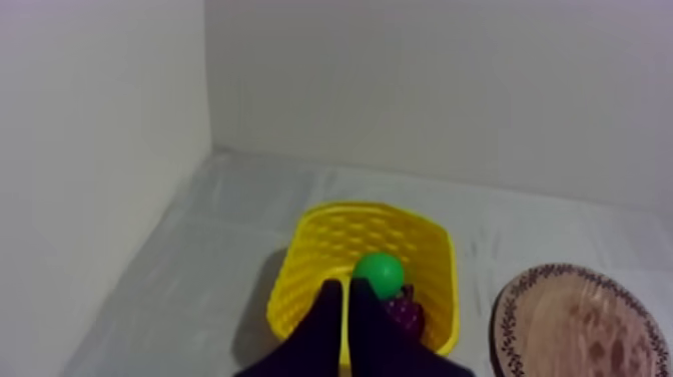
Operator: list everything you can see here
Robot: A yellow basket with a green ball and a dark purplish-red bumpy object inside, a round patterned plate-like item, a pale surface and walls, and the dark gripper.
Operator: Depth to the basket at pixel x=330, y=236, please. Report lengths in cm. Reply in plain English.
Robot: Depth: 50.5 cm.
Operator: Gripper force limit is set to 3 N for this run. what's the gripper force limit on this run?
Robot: The gripper force limit is set to 3 N.
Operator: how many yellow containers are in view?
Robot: just one
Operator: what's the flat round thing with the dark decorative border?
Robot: a patterned plate or placemat
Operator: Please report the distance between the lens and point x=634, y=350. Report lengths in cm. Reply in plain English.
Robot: 40.7 cm or so.
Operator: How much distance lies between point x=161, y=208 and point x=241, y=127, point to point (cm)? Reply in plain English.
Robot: That's roughly 24.4 cm.
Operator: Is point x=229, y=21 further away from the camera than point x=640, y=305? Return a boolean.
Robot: True
